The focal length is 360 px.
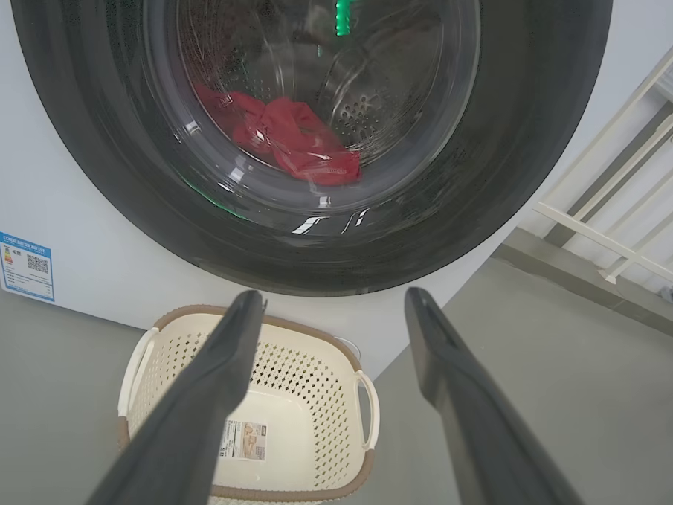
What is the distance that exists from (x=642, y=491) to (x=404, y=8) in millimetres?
1114

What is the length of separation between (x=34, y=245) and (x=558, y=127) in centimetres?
61.5

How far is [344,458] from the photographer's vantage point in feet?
1.535

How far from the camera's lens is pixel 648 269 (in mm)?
1628

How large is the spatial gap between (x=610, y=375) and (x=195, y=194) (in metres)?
1.374

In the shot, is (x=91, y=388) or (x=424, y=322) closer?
(x=424, y=322)

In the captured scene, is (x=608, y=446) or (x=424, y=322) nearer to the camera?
(x=424, y=322)

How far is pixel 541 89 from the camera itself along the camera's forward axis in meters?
0.313

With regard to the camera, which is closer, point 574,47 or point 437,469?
point 574,47

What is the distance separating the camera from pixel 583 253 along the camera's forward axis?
1695 mm

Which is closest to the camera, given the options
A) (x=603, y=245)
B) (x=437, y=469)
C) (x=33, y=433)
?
(x=33, y=433)

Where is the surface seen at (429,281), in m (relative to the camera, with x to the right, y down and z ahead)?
(0.127, 0.041, 0.492)

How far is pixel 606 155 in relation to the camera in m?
1.420

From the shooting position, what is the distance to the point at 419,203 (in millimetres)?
385

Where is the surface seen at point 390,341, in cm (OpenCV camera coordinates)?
(8.6, 14.3, 57.3)

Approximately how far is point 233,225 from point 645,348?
177.1 cm

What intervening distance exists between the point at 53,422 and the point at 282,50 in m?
0.535

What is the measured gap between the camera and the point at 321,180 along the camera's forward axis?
0.467 m

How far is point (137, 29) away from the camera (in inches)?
12.79

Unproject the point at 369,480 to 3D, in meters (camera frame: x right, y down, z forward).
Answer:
(0.052, 0.360, 0.552)

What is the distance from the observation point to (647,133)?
53.57 inches

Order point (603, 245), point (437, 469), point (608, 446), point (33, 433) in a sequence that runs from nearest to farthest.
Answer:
point (33, 433)
point (437, 469)
point (608, 446)
point (603, 245)

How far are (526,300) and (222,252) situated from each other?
122.1cm
